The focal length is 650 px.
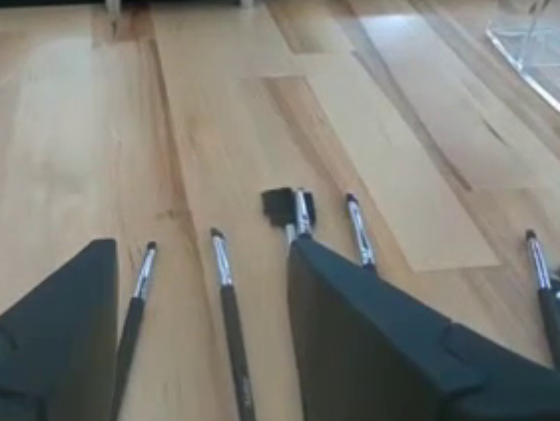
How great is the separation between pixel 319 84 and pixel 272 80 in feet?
0.099

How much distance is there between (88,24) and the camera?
0.459m

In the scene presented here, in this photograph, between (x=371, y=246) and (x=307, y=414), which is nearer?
(x=307, y=414)

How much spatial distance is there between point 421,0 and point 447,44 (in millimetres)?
75

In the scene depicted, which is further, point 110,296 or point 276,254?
point 276,254

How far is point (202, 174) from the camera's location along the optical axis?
1.117 ft

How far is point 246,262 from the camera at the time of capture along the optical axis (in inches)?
11.70

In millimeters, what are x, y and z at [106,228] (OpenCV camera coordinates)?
(-83, 9, 302)

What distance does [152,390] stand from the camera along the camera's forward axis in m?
0.242

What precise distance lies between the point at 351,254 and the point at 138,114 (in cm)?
15.3

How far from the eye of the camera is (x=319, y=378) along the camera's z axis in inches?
3.79

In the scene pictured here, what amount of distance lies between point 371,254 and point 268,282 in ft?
0.169

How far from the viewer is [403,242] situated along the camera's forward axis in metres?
0.321

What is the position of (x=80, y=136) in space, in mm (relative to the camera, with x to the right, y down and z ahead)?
(-113, -42, 355)

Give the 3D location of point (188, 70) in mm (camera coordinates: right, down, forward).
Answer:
(-61, -92, 420)

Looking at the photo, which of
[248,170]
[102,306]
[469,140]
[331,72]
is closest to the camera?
[102,306]

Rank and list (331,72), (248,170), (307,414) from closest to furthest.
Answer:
1. (307,414)
2. (248,170)
3. (331,72)

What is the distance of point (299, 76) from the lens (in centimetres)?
42.9

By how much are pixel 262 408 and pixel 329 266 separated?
160 millimetres

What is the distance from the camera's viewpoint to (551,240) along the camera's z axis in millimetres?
333

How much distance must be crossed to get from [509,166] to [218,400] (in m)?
0.216

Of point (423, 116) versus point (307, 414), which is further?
point (423, 116)

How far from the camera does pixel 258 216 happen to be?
32.1 cm
